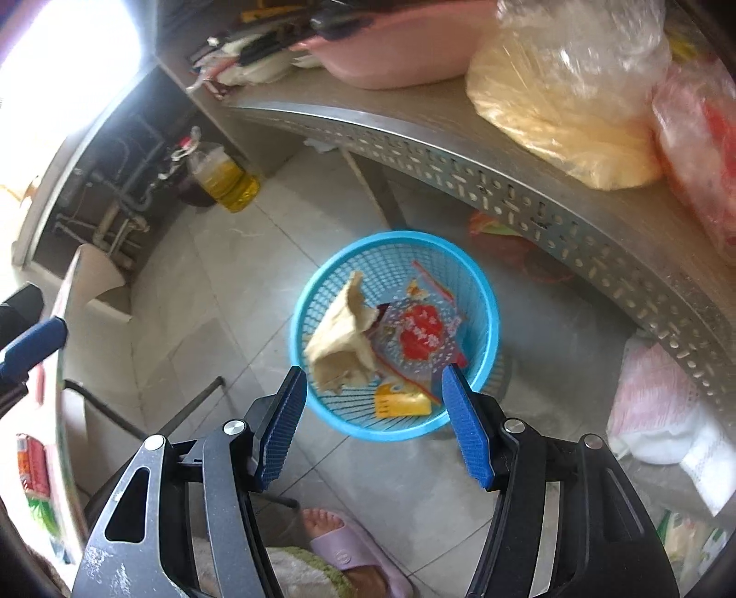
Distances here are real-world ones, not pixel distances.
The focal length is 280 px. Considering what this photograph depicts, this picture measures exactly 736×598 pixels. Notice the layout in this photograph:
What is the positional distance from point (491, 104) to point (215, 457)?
280 millimetres

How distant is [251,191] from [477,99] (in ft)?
3.099

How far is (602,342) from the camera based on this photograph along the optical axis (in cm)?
39.2

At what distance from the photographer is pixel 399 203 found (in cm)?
66.8

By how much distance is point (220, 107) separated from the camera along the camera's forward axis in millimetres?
634

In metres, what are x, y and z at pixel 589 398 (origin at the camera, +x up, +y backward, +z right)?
(-0.164, -0.371, 0.373)

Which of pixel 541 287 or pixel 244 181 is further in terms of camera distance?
pixel 244 181

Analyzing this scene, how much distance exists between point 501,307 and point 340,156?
0.704 meters

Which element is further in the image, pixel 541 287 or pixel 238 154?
pixel 238 154

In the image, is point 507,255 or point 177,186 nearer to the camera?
point 507,255

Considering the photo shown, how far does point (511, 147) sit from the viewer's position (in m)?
0.169

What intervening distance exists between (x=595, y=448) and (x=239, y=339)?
30.16 inches

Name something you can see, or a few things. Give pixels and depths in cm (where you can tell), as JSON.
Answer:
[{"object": "crumpled brown paper bag", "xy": [341, 341]}, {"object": "pink slipper", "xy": [350, 548]}, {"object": "oil bottle", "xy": [226, 177], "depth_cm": 83.0}, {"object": "blue mesh basket", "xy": [488, 295]}, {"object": "metal shelf", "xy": [529, 193]}, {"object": "yellow wrapper", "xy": [403, 405]}]

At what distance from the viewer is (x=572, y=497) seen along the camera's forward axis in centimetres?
5.0

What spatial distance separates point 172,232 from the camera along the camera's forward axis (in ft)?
3.767

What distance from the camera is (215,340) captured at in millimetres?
723

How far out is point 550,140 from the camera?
155 millimetres

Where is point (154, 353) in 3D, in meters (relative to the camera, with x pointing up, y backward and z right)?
(-0.190, -0.836, -0.862)
